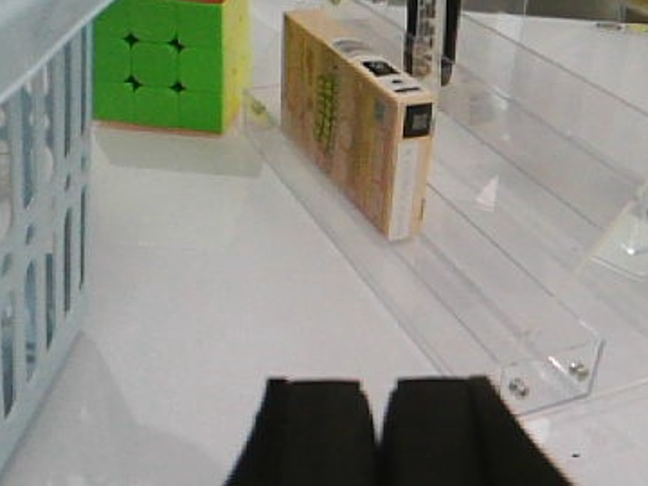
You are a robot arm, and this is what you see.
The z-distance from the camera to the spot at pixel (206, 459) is 0.348 m.
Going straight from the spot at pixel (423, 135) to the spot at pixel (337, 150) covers 0.074 m.
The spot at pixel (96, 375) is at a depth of 0.386 m.
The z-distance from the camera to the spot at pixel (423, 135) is 0.453 m.
